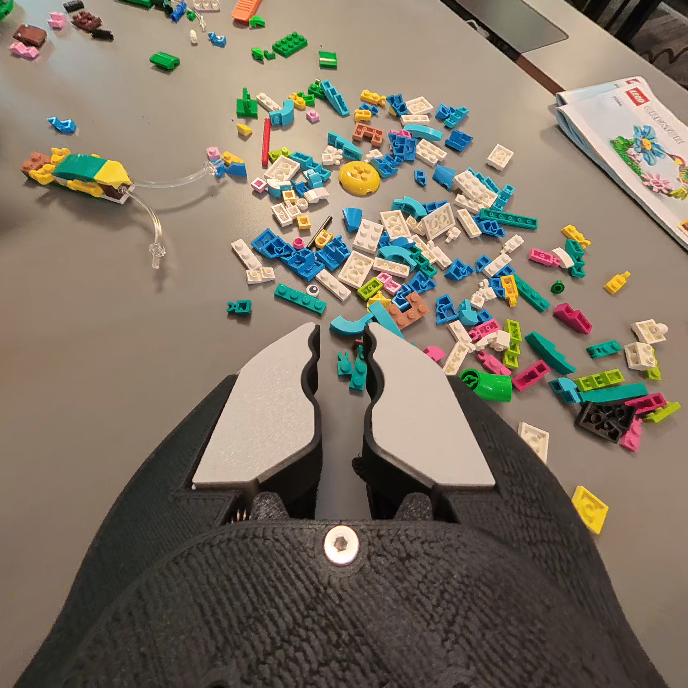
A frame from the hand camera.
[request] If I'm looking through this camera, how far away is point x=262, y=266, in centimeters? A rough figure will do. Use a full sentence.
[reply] Measured from the camera, point x=262, y=266 is 18 centimeters away.
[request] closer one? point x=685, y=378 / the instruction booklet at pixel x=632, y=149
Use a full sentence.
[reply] Between point x=685, y=378 and the instruction booklet at pixel x=632, y=149, the one more in the foreground is point x=685, y=378.
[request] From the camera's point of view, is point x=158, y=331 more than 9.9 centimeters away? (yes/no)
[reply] Yes
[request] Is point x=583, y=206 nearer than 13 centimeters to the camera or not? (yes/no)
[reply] No
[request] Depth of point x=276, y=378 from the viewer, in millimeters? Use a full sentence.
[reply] Along the camera's viewing axis, point x=276, y=378 is 90 millimeters out.
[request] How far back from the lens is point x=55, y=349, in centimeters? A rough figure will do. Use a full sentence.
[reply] Point x=55, y=349 lies at roughly 15 centimeters from the camera.
